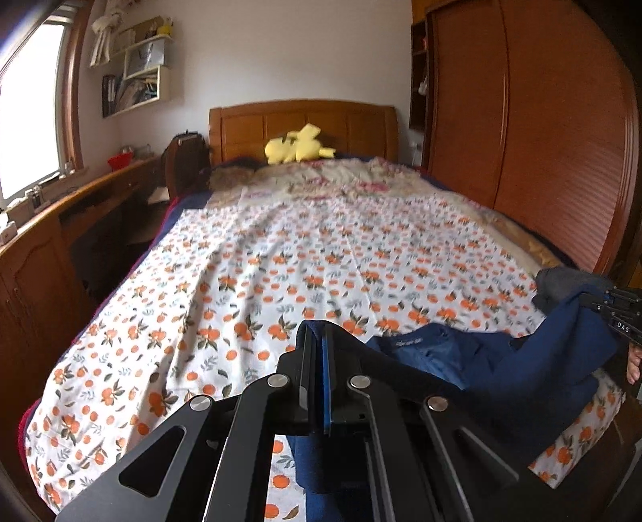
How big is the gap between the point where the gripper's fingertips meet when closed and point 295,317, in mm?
355

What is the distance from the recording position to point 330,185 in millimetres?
1293

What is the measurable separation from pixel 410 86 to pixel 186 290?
2261 millimetres

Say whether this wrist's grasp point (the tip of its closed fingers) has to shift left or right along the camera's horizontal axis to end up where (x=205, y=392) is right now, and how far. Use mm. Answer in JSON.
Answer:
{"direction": "left", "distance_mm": 178}

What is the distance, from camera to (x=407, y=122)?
70.49 inches

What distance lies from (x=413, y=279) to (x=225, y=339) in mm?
445

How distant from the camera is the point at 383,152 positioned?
179.2 centimetres

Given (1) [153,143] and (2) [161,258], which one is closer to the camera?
(2) [161,258]

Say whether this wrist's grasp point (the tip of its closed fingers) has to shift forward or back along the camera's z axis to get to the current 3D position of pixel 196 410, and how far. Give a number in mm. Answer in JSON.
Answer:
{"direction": "back", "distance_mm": 68}

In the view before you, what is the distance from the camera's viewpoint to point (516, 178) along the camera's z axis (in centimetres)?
82.2

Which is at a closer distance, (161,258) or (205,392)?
(205,392)

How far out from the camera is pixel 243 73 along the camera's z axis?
1385mm

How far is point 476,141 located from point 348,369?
149.6 cm

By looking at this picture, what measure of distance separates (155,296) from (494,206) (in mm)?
1466

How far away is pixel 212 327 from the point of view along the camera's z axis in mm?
439

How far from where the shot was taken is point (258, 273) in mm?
593

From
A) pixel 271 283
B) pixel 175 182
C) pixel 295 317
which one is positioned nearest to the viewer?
pixel 295 317

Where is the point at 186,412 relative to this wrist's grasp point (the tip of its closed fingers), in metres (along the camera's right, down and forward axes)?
(-0.043, 0.011, -0.069)

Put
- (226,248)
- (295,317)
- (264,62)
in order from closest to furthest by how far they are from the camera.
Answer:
(295,317), (226,248), (264,62)

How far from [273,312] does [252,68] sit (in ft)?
6.258

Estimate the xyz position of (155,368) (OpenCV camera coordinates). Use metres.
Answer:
(-0.277, 0.166, 0.324)

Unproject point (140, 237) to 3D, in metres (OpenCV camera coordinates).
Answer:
(-0.861, -0.156, 0.949)

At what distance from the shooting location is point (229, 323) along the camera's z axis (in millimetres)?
444

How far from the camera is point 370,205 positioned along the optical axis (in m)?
1.013

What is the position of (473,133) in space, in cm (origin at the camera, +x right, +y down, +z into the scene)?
(87.9, -78.1, 104.5)

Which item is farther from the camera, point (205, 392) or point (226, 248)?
point (226, 248)

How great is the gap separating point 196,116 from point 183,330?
6.113 feet
